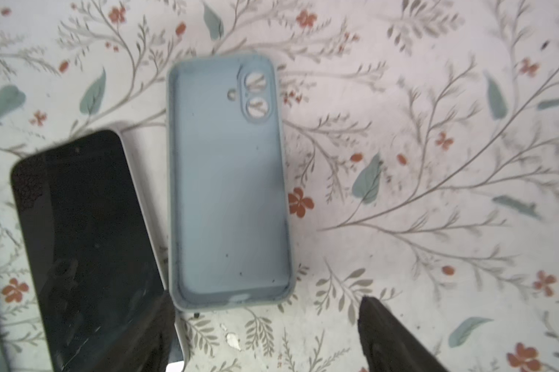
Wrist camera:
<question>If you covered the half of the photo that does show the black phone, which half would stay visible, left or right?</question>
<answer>right</answer>
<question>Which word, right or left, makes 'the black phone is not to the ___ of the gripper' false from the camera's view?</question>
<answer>left</answer>
